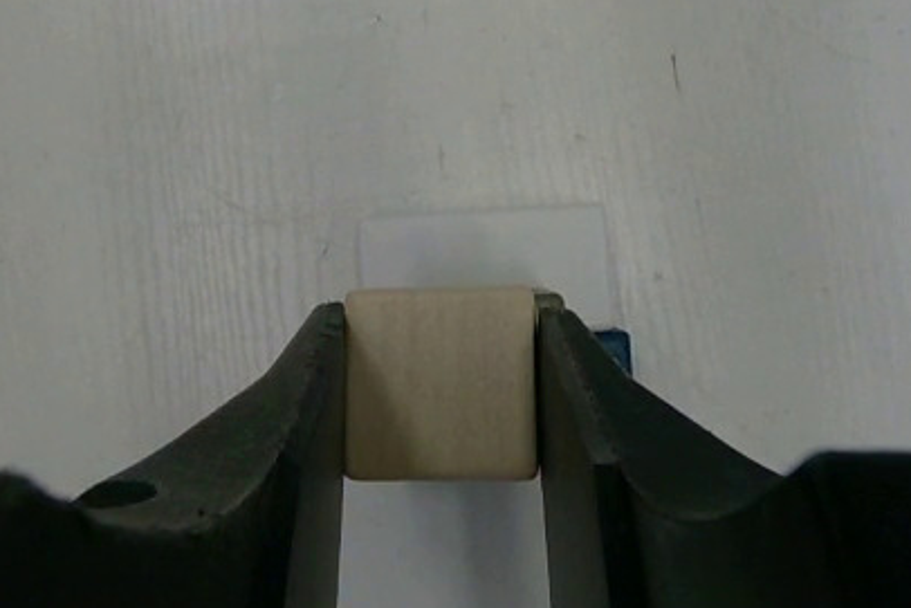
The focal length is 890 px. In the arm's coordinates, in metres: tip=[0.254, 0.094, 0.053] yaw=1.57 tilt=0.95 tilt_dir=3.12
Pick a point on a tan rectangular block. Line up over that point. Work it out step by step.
Tan rectangular block: pixel (438, 357)
Where the gripper would land: (451, 308)
Error right in the image ~ -0.002 m
Error up in the image ~ -0.006 m
Image right, in the arm's axes = (cos(yaw), sin(yaw)) = (cos(1.57), sin(1.57)) = (0.001, 1.000)
Image up, in the arm's axes = (-sin(yaw), cos(yaw)) = (-1.000, 0.001)
Move = error right * image right + error up * image up = -0.002 * (0.001, 1.000) + (-0.006) * (-1.000, 0.001) = (0.006, -0.002) m
Target = tip + move = (0.254, 0.094) + (0.006, -0.002) = (0.260, 0.092) m
Length of the move = sqrt(0.006**2 + (-0.002)**2) = 0.006 m
Lined up already (within 0.02 m)? 0.006 < 0.02, so yes
